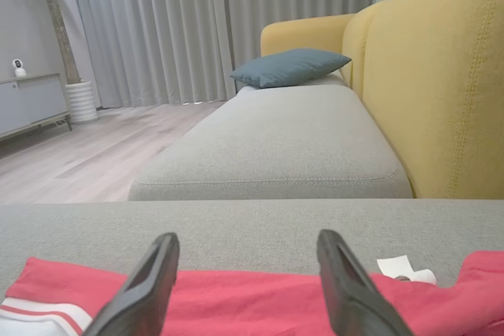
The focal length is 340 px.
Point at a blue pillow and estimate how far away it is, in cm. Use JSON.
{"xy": [290, 67], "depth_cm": 160.8}
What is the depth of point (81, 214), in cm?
46.9
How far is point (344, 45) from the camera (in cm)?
225.5
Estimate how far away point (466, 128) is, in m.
0.485
